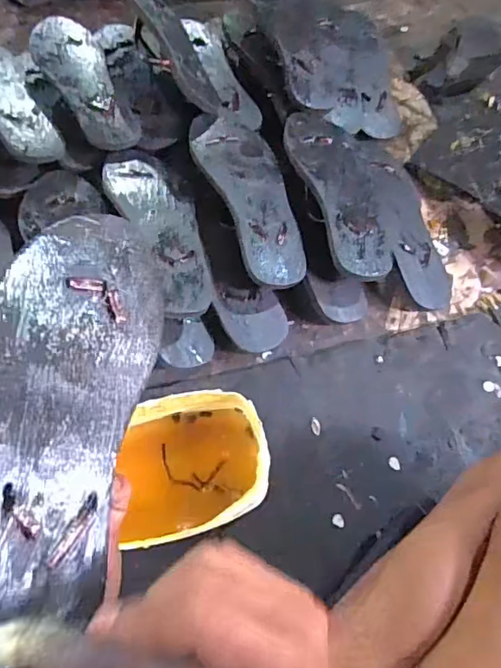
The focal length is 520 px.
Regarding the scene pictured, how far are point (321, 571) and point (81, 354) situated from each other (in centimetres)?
37.0

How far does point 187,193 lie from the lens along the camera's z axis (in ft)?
2.12

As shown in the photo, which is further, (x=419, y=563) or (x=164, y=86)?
(x=164, y=86)

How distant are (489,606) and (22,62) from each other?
81.2cm

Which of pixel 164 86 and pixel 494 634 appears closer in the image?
pixel 494 634

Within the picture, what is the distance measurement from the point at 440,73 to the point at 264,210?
0.41 meters

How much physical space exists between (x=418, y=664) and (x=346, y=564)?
0.13 meters

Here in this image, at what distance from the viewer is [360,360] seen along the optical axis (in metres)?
0.61

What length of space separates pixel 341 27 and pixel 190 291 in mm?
462

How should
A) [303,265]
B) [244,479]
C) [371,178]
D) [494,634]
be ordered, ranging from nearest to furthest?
[494,634]
[244,479]
[303,265]
[371,178]

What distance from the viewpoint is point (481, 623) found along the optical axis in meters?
0.39

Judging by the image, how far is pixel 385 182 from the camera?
2.222ft

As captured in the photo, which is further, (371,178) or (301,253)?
(371,178)

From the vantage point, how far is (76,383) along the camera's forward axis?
0.28m

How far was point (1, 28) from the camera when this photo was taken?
90.8cm

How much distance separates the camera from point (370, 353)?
2.010ft

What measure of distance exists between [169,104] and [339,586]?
63.0 centimetres

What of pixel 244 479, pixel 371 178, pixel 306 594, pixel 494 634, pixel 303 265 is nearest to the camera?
pixel 306 594

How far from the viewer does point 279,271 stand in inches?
23.15

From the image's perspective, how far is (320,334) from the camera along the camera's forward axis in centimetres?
63.6

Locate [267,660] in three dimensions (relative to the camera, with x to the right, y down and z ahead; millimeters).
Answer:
(7, 127, 204)

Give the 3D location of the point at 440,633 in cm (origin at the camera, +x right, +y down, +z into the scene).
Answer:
(14.6, 23.0, 40.0)

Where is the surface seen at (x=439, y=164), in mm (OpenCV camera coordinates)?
(254, -228, 702)
